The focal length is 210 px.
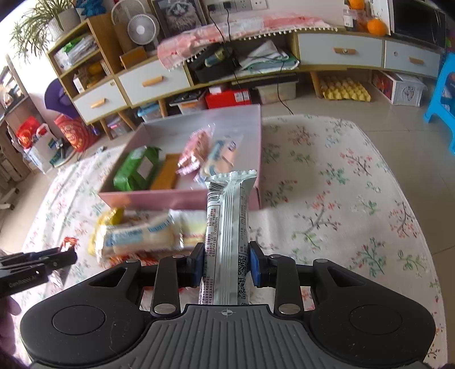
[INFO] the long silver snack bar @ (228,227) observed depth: 131 millimeters
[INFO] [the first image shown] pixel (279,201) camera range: 271 millimeters
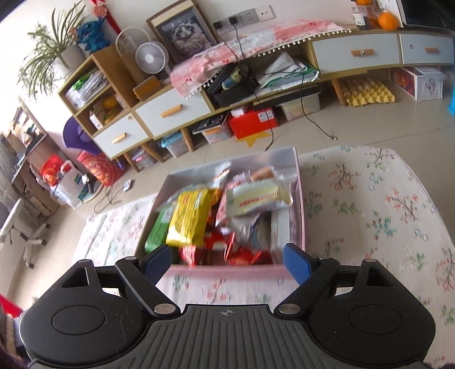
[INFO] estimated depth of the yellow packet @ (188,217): 266 millimeters
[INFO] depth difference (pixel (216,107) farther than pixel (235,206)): 692 millimeters
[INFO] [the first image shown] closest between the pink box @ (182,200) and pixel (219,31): The pink box @ (182,200)
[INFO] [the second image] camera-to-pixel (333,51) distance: 675 millimeters
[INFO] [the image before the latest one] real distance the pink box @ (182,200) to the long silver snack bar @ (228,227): 156 millimeters
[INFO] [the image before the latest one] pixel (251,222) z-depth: 261 millimeters
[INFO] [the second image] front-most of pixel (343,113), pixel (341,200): Pixel (341,200)
